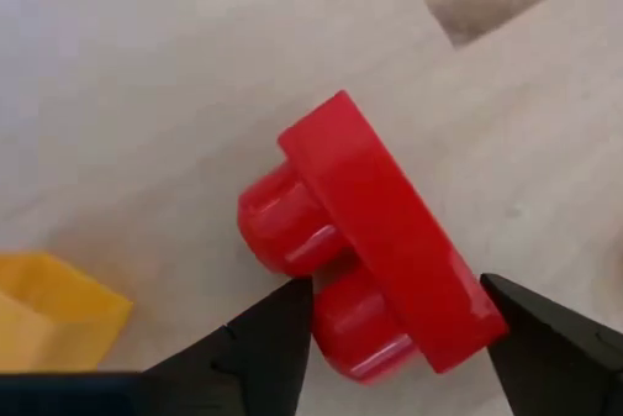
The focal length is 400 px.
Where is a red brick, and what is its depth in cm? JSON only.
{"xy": [373, 245], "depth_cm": 8.5}
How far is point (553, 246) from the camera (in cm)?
12.0
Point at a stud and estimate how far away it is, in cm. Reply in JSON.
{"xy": [328, 311], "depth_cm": 9.5}
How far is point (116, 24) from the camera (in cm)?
11.8
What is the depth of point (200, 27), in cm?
11.9
